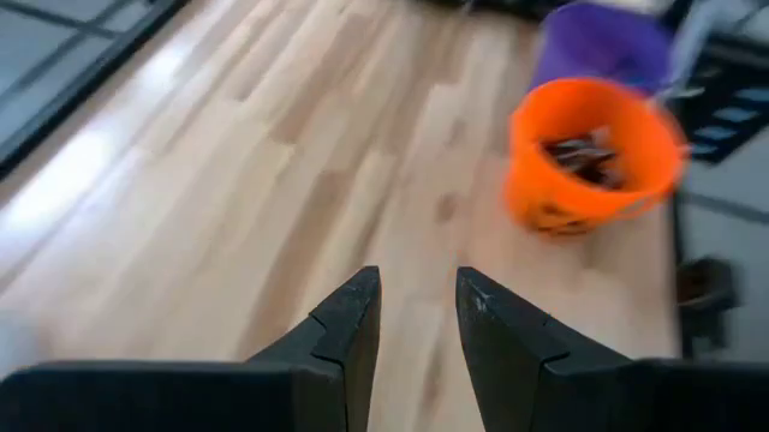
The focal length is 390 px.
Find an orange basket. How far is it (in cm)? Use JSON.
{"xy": [561, 205], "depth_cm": 36.1}
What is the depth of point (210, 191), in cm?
44.0
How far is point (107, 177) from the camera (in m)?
0.438
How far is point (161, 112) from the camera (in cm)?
49.3
